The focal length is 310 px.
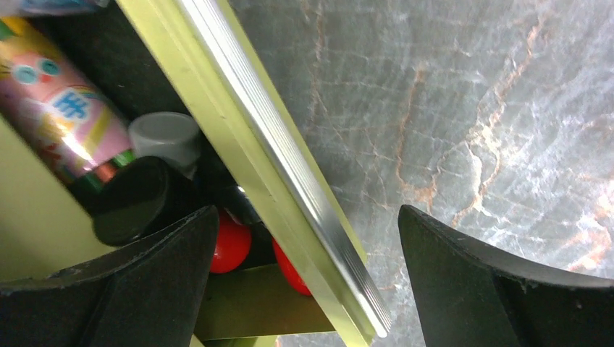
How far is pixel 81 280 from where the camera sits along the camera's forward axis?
0.06 metres

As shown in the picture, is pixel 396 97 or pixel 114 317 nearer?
pixel 114 317

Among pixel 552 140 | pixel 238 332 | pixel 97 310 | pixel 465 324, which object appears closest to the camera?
pixel 97 310

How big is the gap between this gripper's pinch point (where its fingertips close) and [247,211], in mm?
29

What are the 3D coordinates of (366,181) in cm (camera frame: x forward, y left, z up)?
(18.0, -3.1, -0.4)

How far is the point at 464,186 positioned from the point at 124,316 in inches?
6.16

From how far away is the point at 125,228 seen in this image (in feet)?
0.42

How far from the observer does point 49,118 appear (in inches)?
5.65

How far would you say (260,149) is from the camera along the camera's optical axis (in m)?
0.10

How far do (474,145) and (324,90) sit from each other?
79 mm

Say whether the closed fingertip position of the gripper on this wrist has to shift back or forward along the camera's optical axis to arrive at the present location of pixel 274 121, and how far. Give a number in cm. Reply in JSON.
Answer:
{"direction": "back", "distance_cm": 4.4}

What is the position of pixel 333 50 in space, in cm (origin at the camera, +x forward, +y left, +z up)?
(14.9, -1.0, 5.9)

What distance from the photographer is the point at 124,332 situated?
0.07 metres

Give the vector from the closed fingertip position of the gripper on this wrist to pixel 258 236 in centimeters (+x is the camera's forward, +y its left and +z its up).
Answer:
(5.7, 3.3, -2.2)

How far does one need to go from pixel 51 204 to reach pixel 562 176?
22.4cm

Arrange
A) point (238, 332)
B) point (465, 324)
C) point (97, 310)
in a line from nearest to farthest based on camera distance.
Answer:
point (97, 310), point (465, 324), point (238, 332)

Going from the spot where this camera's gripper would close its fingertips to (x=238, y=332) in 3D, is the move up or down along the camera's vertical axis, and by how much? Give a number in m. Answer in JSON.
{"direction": "down", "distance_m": 0.067}

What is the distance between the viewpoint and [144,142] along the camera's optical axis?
5.67 inches

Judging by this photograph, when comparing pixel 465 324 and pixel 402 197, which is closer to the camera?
pixel 465 324

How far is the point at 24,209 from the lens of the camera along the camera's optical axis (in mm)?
115

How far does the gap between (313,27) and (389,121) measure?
5.8 cm

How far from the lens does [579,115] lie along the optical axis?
0.434 ft

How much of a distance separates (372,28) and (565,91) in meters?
0.09

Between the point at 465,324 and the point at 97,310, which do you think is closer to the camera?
the point at 97,310

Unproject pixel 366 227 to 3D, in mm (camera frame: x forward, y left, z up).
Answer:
(197, -34, -33)

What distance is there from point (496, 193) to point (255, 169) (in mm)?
128

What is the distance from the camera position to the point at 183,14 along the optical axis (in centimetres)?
8.8
